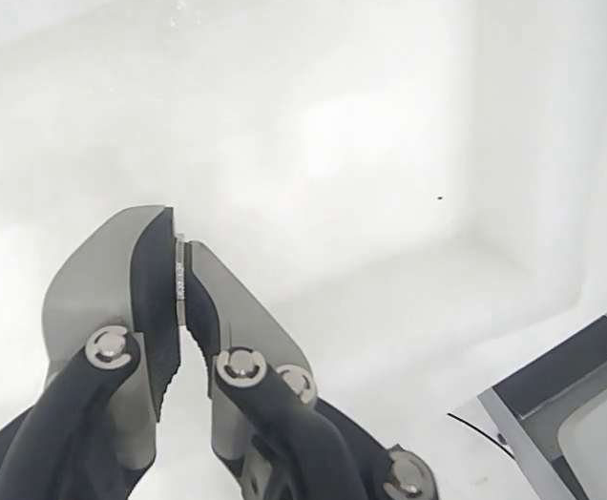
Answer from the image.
1. Which is further off, the small flat metal key at pixel (181,284) or pixel (205,498)? Answer in a sentence.
I'd go with pixel (205,498).
2. Which is further off, pixel (264,293) or pixel (199,294)? Answer in a sentence.
I'd go with pixel (264,293).
3. Which is further off, pixel (288,88) or pixel (47,128)? Answer in a sentence.
I'd go with pixel (288,88).
4. Which is further off, pixel (138,148) or pixel (81,298)? Answer in a sentence.
I'd go with pixel (138,148).
